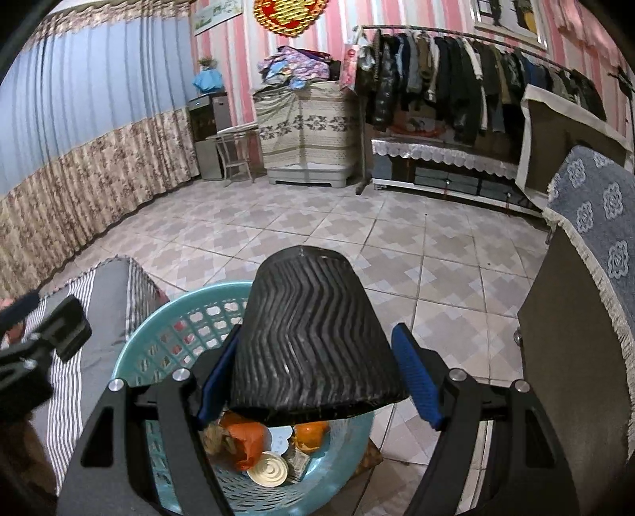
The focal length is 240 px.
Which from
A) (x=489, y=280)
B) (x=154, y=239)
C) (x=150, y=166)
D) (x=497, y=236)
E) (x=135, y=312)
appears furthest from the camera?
(x=150, y=166)

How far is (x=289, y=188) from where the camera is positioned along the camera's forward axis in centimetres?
201.4

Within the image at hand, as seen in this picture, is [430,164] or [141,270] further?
[430,164]

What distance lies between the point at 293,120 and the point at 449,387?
198.8 cm

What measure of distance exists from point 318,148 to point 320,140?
0.067 m

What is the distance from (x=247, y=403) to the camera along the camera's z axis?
66 mm

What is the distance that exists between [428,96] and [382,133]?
56.9 centimetres

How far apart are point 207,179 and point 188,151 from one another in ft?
1.488

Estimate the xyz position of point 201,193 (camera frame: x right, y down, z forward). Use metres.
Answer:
(-1.178, -0.672, 2.210)

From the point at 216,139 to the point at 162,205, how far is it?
36.14 inches

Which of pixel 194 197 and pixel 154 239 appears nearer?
pixel 154 239

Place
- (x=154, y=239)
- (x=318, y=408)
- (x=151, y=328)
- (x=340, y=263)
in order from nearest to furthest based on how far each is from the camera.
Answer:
(x=318, y=408) < (x=340, y=263) < (x=151, y=328) < (x=154, y=239)

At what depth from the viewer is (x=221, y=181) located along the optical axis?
8.131 feet

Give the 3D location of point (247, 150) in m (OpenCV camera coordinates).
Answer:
(-0.752, -1.167, 2.332)

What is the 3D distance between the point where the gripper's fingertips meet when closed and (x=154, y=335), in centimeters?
21.4

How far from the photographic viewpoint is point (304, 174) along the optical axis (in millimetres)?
1944

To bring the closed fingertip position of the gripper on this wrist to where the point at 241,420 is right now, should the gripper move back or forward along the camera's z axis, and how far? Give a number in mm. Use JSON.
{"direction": "forward", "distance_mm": 161}

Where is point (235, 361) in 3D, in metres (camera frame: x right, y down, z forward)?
(-0.033, 0.039, 0.086)

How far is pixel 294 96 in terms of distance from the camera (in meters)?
1.556

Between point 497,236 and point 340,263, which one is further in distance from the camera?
point 497,236

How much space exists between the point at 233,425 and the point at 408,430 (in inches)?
18.93

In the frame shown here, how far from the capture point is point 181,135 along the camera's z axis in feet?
7.483

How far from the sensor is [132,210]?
80.70 inches

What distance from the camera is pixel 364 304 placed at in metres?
0.104

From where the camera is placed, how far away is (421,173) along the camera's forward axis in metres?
1.641

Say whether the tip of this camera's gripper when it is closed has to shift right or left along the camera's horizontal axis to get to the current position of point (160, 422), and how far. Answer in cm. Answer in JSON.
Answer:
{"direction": "left", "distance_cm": 4.4}

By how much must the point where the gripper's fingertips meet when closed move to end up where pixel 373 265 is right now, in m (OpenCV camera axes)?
(0.249, -0.012, 0.961)
